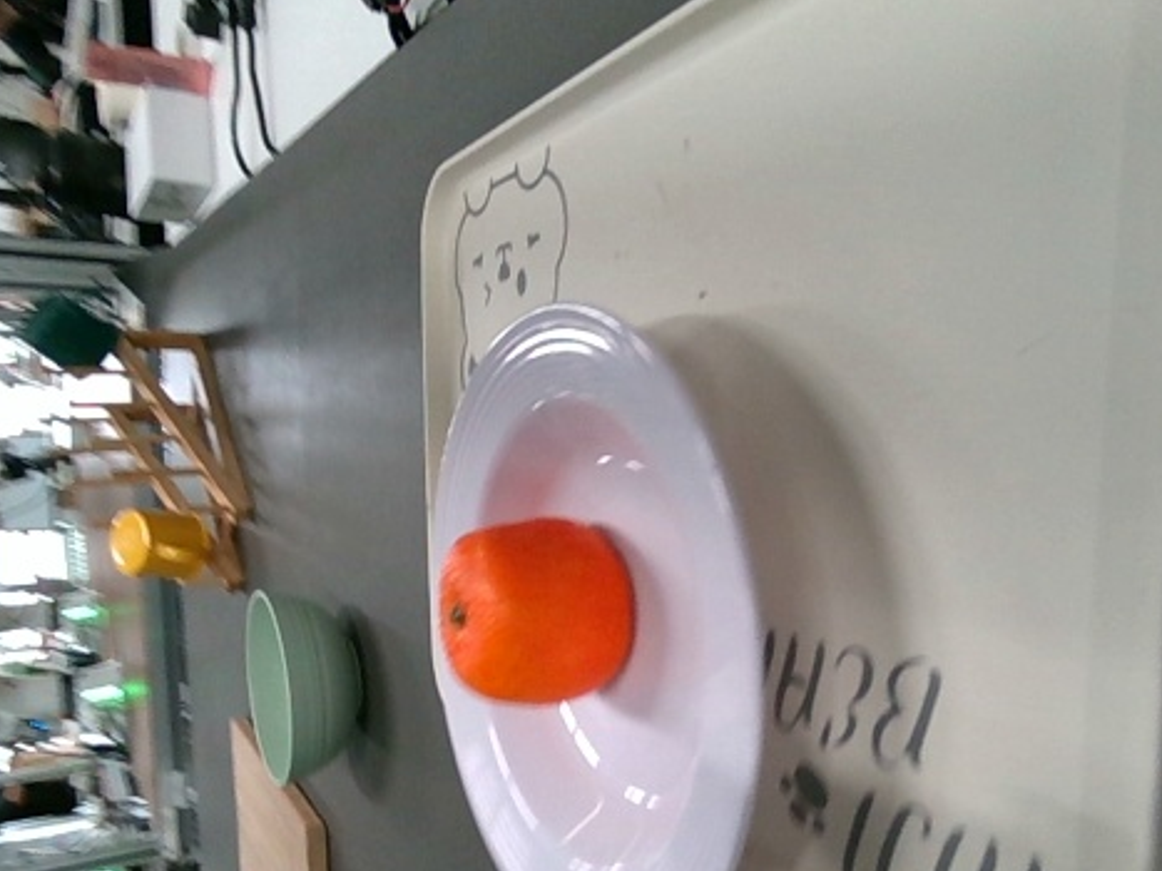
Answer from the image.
Prompt: With the gripper camera view in mind, would the orange at pixel <533, 591> be narrower than 5.4 inches?
Response: Yes

Prompt: The cutting board at pixel <279, 827> is staying where it is; to get the orange at pixel <533, 591> there, must it go farther from the camera or closer to it?
Response: Farther

Prompt: Given the plate at pixel <610, 795>, is the cutting board at pixel <279, 827> left or right of it in the image?
Response: Left

Prompt: The cutting board at pixel <279, 827> is the destination. Which way should the orange at pixel <533, 591> be pushed: left or right?
Response: Left

Prompt: The cutting board at pixel <279, 827> stays put while the plate at pixel <610, 795> is moved to it. Is that move closer to the camera or farther from the camera?
Response: Farther

